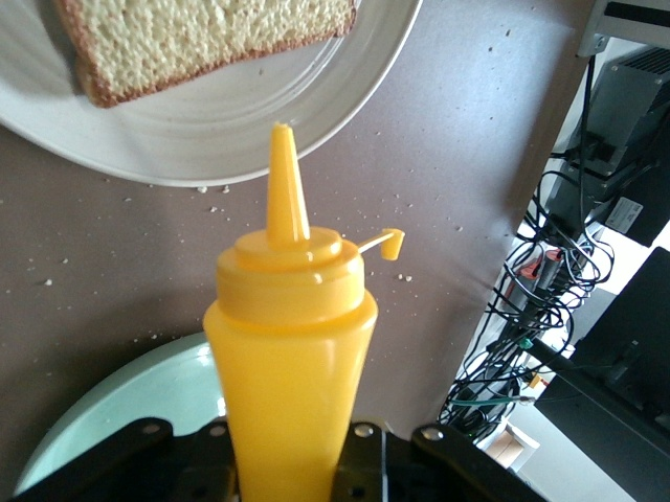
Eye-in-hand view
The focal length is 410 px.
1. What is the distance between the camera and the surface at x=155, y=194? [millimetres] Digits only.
191
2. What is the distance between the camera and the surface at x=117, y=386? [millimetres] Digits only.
202
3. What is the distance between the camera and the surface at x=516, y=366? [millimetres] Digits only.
854
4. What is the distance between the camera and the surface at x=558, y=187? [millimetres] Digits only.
537
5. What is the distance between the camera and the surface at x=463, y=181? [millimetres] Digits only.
374
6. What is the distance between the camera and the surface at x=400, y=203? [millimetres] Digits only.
327
